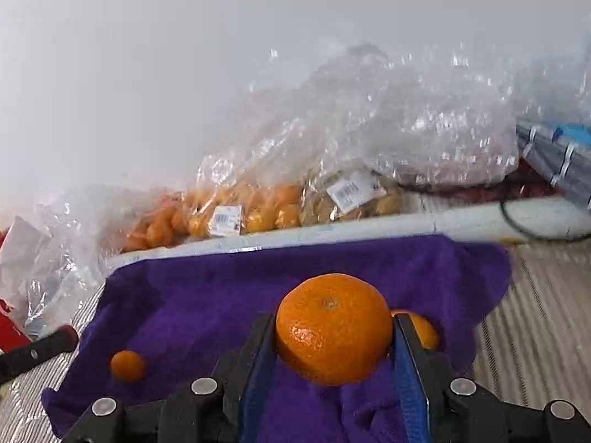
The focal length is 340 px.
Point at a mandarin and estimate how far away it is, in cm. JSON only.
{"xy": [334, 328], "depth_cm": 10.3}
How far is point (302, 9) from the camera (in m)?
0.344
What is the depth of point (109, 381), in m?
0.254
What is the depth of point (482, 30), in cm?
33.3
